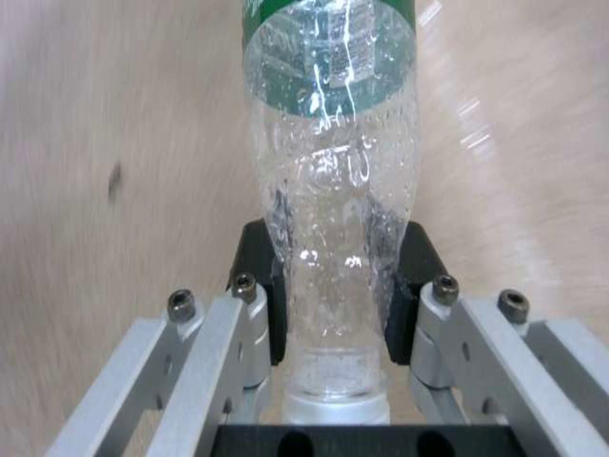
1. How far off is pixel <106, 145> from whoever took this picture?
Its depth is about 218 millimeters.
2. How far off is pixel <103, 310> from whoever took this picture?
Its depth is about 186 millimeters.
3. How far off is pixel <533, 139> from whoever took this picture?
Its depth is about 233 millimeters.
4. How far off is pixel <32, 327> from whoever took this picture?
Its depth is about 182 millimeters.
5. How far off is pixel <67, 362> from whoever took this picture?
Its depth is about 177 millimeters.
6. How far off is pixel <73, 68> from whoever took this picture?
Its depth is about 237 millimeters.
